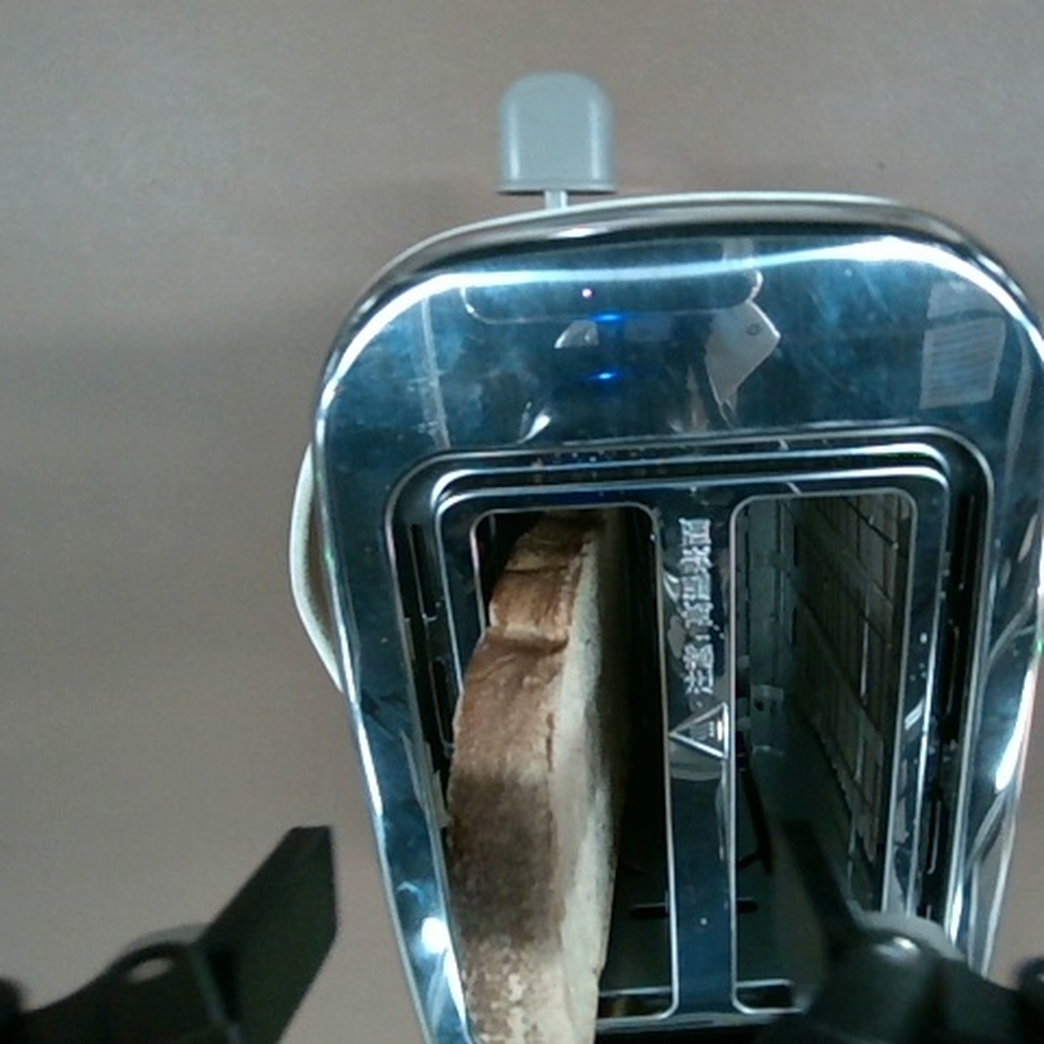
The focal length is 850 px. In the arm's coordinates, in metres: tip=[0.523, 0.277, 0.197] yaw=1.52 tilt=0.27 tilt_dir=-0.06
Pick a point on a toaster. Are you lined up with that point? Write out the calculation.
Toaster: at (692, 327)
Going straight down, the gripper lands at: (558, 850)
Offset right in the image ≈ 0.027 m
Offset up in the image ≈ 0.097 m
Image right, in the arm's axes = (cos(yaw), sin(yaw)) = (cos(1.52), sin(1.52)) = (0.051, 0.999)
Image up, in the arm's axes = (-sin(yaw), cos(yaw)) = (-0.999, 0.051)
Move = offset right * image right + offset up * image up = 0.027 * (0.051, 0.999) + 0.097 * (-0.999, 0.051) = (-0.096, 0.032) m
New position = tip + move = (0.523, 0.277) + (-0.096, 0.032) = (0.427, 0.309) m
Distance to move = sqrt((-0.096)^2 + 0.032^2) = 0.101 m
Lined up (within 0.02 m)? 0.101 >= 0.02, so no
